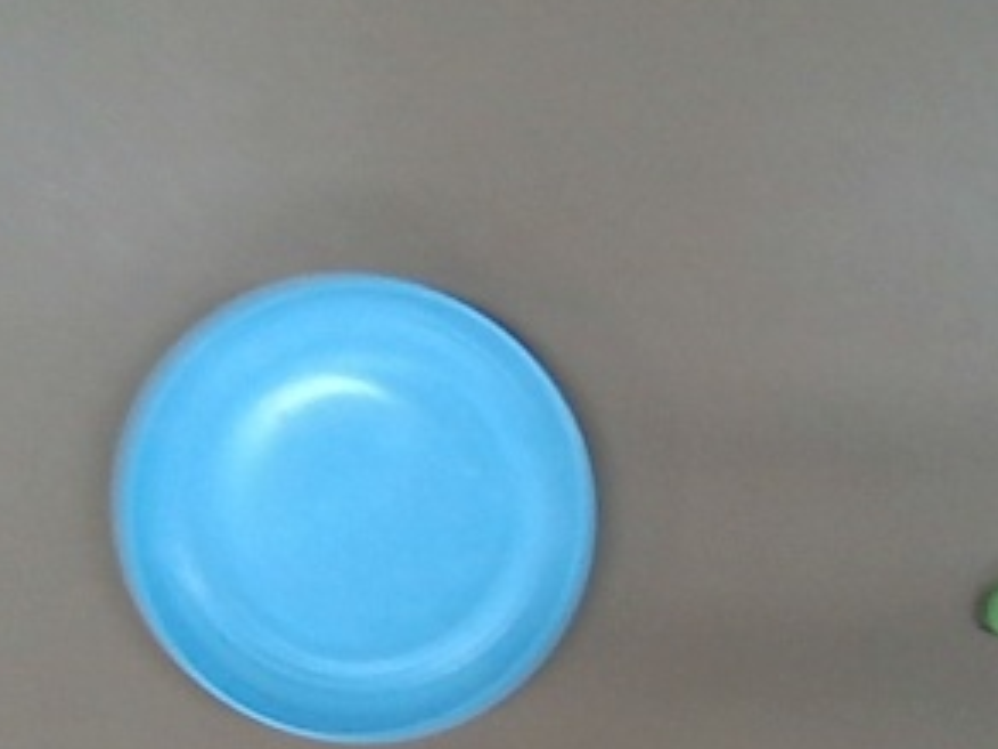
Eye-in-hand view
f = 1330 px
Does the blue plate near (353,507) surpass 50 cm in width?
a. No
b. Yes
a.
